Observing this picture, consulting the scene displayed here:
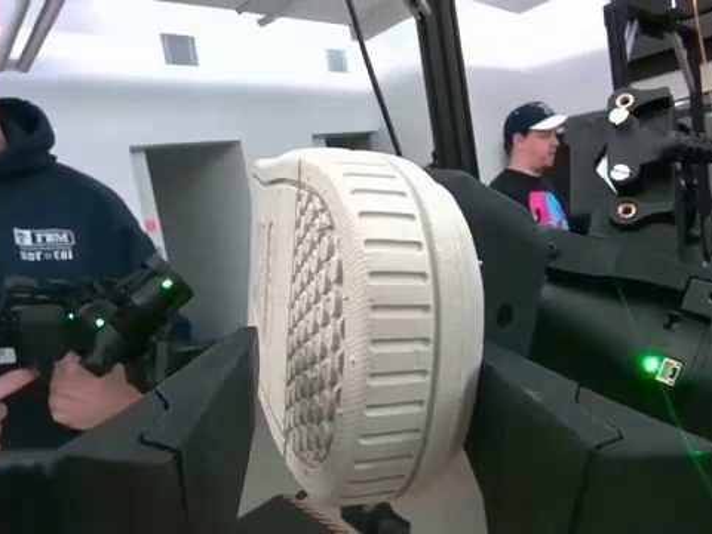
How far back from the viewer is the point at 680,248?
0.577 ft

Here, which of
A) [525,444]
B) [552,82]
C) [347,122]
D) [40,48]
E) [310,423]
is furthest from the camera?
[347,122]

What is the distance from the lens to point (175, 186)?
138.60 inches

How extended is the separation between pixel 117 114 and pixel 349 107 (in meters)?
1.79

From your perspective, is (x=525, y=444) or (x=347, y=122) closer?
(x=525, y=444)

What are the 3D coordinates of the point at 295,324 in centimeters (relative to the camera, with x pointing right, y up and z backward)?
(-1.3, -1.2, -10.4)

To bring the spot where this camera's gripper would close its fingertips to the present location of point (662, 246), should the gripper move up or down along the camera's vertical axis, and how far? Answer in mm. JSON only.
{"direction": "up", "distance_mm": 25}

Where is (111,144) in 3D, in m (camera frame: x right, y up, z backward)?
(-1.627, 0.816, -3.074)

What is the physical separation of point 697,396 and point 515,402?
97mm

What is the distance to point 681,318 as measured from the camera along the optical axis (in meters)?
0.15

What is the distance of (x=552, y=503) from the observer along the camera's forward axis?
0.07 m

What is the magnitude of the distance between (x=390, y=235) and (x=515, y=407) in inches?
1.35

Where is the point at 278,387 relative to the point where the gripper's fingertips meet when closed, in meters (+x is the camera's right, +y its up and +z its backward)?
(-0.020, -0.010, -0.001)

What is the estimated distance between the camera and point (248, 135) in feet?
11.72

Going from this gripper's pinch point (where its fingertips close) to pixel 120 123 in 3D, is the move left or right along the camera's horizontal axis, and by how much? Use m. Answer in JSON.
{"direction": "left", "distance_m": 1.582}

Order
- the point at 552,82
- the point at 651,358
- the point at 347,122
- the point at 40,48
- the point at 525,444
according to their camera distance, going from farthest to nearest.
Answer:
1. the point at 347,122
2. the point at 552,82
3. the point at 40,48
4. the point at 651,358
5. the point at 525,444

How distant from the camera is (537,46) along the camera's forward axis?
347.2 centimetres

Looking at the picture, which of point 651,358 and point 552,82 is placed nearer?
point 651,358

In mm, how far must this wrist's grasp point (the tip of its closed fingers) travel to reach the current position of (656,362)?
96

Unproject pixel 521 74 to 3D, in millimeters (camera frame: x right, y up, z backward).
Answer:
(1164, 1363, -3495)

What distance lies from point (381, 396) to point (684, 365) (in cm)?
10.9

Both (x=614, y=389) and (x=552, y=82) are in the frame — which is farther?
(x=552, y=82)

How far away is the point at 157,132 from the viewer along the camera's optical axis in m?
3.23

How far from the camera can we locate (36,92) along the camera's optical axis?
2.84m

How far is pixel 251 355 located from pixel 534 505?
0.05 meters

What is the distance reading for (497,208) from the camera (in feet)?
0.39

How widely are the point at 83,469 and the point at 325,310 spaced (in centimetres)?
5.8
